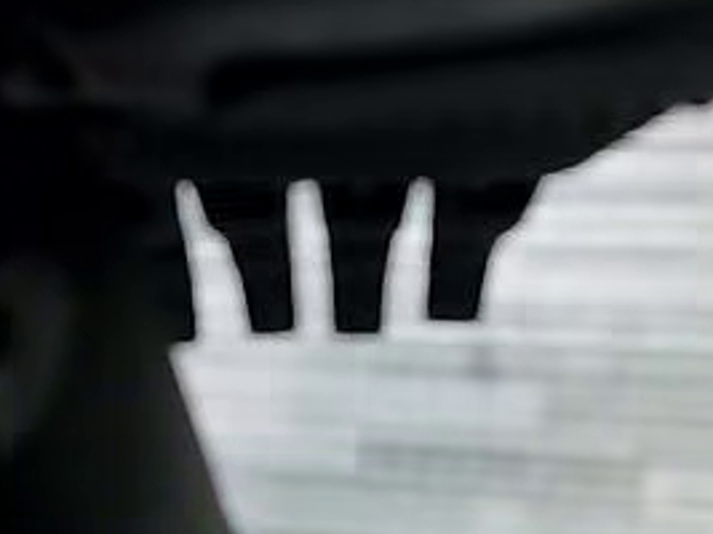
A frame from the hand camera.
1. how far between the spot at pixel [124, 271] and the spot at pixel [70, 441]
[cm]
Close to 1.4 centimeters.
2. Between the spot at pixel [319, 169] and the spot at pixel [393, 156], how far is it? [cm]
0.6 centimeters
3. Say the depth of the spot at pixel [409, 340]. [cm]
Its depth is about 62.8 centimeters.
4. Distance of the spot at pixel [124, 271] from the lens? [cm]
Depth: 6.2 centimeters.
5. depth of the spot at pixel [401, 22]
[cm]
5.1 centimeters from the camera.
